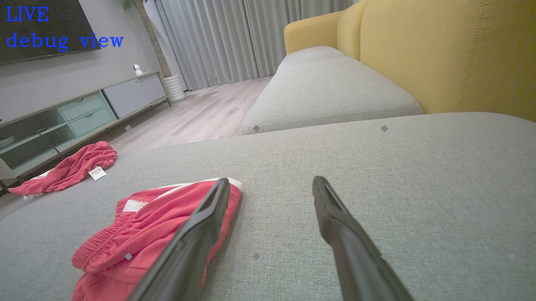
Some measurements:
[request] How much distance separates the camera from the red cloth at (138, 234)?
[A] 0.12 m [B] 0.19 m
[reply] B
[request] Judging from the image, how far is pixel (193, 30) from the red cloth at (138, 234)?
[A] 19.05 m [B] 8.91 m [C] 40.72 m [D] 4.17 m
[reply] D
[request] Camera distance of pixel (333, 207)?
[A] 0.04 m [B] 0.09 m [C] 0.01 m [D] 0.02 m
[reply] B
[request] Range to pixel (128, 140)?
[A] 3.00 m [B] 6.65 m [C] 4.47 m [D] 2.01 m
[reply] D
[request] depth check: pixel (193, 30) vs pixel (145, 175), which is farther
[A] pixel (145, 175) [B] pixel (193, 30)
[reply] B
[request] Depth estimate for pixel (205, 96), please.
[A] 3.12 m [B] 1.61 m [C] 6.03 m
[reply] A
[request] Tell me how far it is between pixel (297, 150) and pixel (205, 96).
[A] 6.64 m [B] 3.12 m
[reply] B
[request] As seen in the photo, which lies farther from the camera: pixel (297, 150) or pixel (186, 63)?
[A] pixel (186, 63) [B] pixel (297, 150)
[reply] A
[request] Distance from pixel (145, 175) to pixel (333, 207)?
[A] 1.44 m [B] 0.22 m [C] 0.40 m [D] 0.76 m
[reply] C
